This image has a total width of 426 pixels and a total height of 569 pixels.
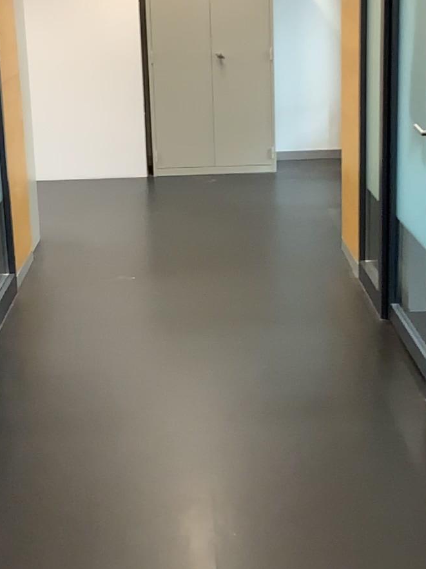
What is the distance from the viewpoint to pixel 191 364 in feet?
14.2

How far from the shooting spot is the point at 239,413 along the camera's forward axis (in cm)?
386

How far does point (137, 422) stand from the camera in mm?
3800

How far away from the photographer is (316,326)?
4720 millimetres

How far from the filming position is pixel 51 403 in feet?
13.1

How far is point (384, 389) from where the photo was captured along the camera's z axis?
402 centimetres
